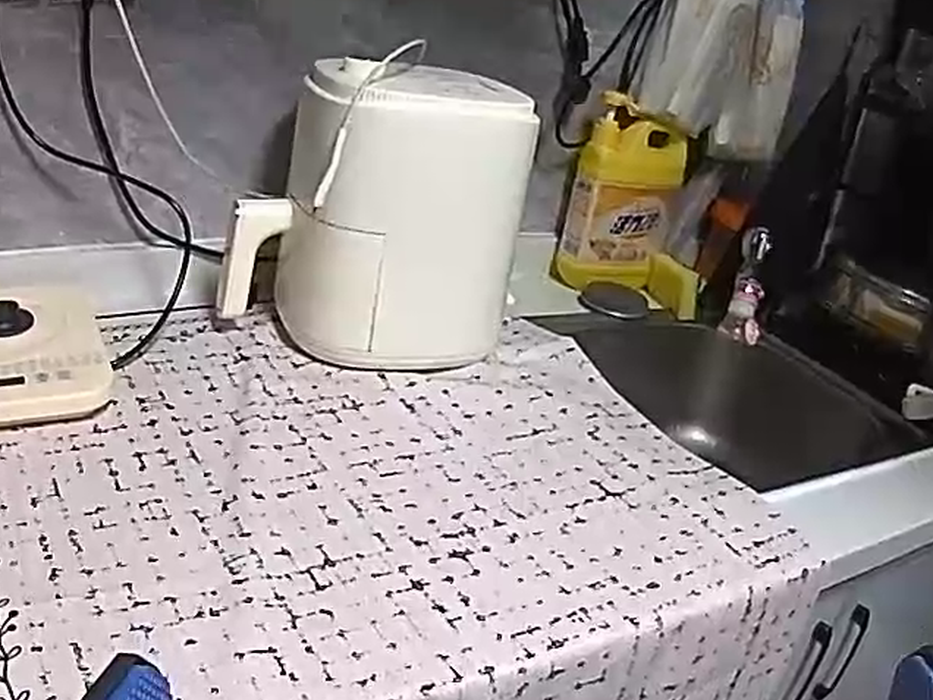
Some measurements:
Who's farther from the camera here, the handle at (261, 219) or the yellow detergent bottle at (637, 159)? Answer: yellow detergent bottle
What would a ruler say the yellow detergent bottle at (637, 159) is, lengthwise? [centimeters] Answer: 21.7
